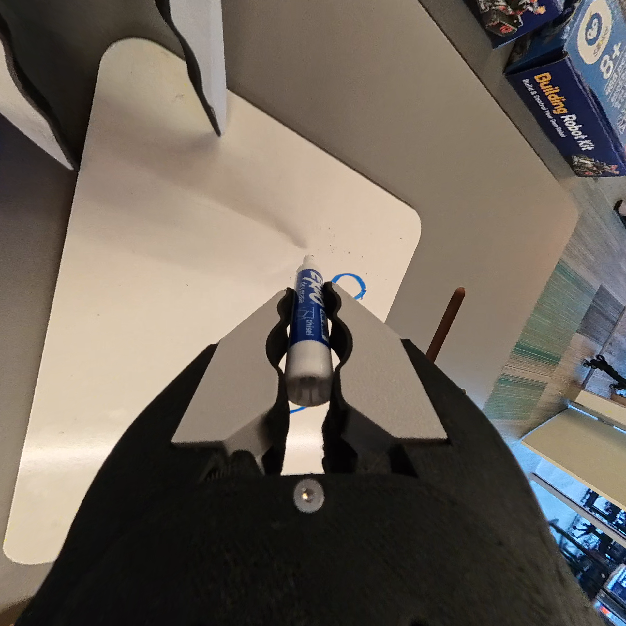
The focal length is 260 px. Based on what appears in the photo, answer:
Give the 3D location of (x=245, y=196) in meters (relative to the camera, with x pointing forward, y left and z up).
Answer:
(0.165, 0.043, 0.073)

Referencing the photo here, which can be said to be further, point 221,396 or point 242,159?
point 242,159

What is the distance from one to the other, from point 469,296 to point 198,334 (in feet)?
0.930

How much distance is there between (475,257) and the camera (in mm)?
281

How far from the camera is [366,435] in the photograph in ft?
0.222

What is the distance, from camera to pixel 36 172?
12.4 cm

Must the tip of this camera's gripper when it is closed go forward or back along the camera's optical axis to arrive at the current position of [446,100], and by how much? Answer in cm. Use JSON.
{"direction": "forward", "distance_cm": 5.5}

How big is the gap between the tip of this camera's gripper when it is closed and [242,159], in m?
0.089

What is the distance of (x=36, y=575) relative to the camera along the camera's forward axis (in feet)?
0.591

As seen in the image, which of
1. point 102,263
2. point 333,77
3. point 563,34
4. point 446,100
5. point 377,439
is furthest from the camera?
point 563,34

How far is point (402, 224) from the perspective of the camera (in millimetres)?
224

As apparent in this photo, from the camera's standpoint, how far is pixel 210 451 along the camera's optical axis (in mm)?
62

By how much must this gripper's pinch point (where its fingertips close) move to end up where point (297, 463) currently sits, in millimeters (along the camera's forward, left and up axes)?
(104, 13, -160)

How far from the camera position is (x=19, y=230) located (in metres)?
0.127

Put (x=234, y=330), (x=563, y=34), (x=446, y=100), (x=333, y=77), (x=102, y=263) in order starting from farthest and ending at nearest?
1. (x=563, y=34)
2. (x=446, y=100)
3. (x=333, y=77)
4. (x=102, y=263)
5. (x=234, y=330)

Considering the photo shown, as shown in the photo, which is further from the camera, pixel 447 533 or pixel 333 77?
pixel 333 77

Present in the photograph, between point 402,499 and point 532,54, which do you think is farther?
point 532,54

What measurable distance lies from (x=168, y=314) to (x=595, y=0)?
0.440m

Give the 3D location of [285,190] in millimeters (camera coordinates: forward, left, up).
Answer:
(174, 19, 81)

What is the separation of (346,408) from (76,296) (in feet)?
0.525

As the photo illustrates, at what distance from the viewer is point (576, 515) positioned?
3.566 metres

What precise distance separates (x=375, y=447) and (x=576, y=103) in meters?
0.408

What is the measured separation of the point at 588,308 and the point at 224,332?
329.7 centimetres

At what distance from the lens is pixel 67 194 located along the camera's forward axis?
5.14 inches

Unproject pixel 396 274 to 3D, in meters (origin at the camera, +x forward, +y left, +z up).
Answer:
(0.239, -0.076, 0.035)

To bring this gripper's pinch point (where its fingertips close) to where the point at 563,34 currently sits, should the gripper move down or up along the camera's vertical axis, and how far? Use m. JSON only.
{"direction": "up", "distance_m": 0.230}

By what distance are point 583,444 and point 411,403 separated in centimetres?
363.2
